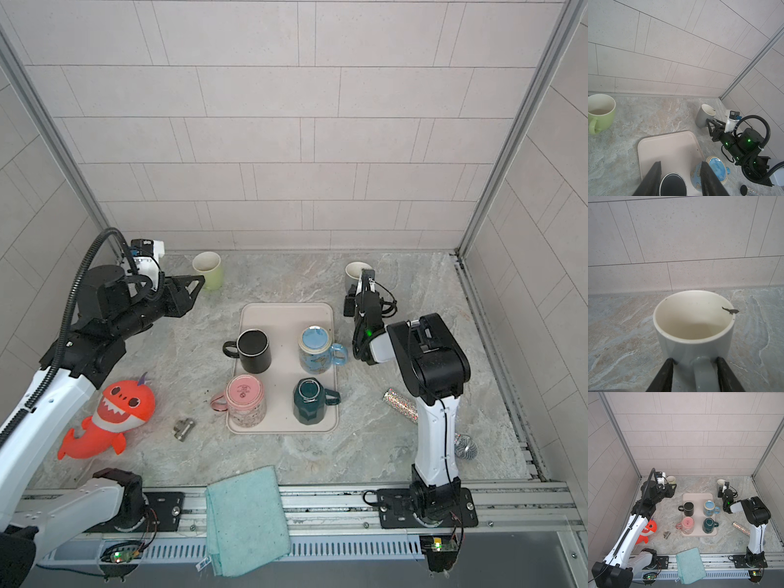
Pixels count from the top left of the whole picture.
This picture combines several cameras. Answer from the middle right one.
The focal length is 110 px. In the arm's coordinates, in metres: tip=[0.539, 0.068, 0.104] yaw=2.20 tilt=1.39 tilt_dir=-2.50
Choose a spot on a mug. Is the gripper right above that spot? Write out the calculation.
Mug: pixel (692, 342)
Where the gripper would land: (693, 365)
Gap right in the picture ~ 0.001 m
Gap up in the picture ~ 0.002 m
Picture right, in the arm's axes = (cos(yaw), sin(yaw)) = (cos(2.20), sin(2.20)) = (-0.589, 0.808)
Picture up, in the arm's axes = (-sin(yaw), cos(yaw)) = (-0.808, -0.589)
Move = gap right * picture right + gap up * picture up = 0.001 * (-0.589, 0.808) + 0.002 * (-0.808, -0.589) = (-0.002, 0.000) m
Goal = tip + move = (0.539, 0.068) + (-0.002, 0.000) = (0.537, 0.068) m
Distance to move = sqrt((-0.002)**2 + 0.000**2) = 0.002 m
Lined up (within 0.02 m)? 0.002 < 0.02, so yes
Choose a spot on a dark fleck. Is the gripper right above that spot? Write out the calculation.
Dark fleck: pixel (730, 311)
Where the gripper would land: (693, 365)
Gap right in the picture ~ 0.038 m
Gap up in the picture ~ 0.038 m
Picture right, in the arm's axes = (cos(yaw), sin(yaw)) = (cos(2.20), sin(2.20)) = (-0.589, 0.808)
Picture up, in the arm's axes = (-sin(yaw), cos(yaw)) = (-0.808, -0.589)
Move = gap right * picture right + gap up * picture up = 0.038 * (-0.589, 0.808) + 0.038 * (-0.808, -0.589) = (-0.053, 0.008) m
Goal = tip + move = (0.539, 0.068) + (-0.053, 0.008) = (0.486, 0.076) m
Distance to move = sqrt((-0.053)**2 + 0.008**2) = 0.054 m
Lined up (within 0.02 m)? 0.054 >= 0.02, so no
